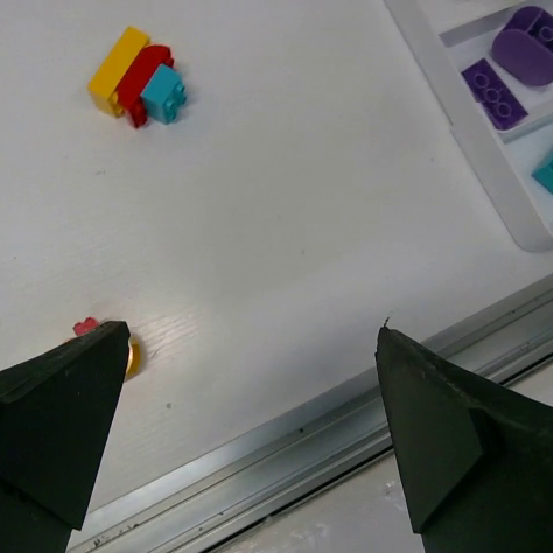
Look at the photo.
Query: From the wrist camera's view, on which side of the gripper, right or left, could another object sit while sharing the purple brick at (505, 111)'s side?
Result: right
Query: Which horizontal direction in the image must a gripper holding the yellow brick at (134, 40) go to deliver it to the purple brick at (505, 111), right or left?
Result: right
